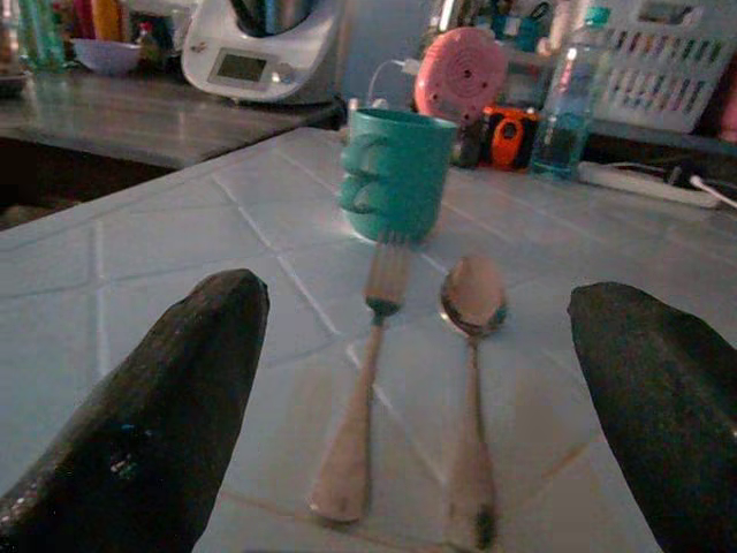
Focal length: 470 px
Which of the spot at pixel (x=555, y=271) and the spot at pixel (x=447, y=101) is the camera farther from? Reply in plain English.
The spot at pixel (x=447, y=101) sits farther back.
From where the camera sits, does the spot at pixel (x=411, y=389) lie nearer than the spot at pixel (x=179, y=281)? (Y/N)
Y.
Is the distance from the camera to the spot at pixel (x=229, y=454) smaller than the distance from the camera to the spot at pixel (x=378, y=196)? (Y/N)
Y.
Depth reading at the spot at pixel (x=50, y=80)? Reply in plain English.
Looks like 0.863 m.
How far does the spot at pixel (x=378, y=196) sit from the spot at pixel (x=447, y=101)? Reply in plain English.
approx 0.423 m
